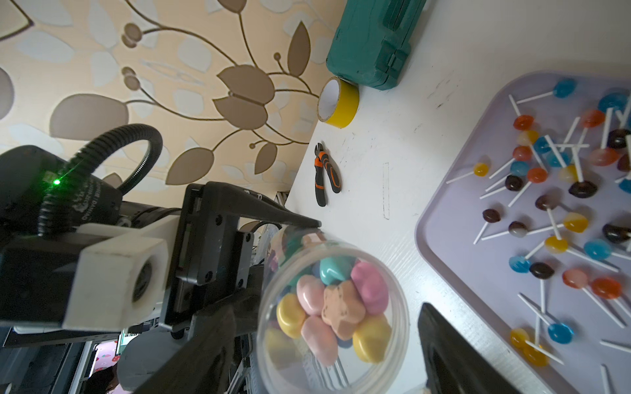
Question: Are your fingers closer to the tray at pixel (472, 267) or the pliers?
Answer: The tray is nearer.

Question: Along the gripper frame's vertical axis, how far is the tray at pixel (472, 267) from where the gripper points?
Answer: Shift 9.3 centimetres down.

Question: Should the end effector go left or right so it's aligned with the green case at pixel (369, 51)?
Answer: Right, as far as I can tell.

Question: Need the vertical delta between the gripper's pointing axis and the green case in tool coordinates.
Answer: Jog 11.9 centimetres up.

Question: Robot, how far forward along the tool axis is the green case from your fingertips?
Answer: The green case: 35.5 centimetres.

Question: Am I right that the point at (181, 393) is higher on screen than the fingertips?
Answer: No.

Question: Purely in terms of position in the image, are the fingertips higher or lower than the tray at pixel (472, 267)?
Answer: In the image, the fingertips appear lower than the tray at pixel (472, 267).

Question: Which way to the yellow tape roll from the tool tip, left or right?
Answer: Should be right.

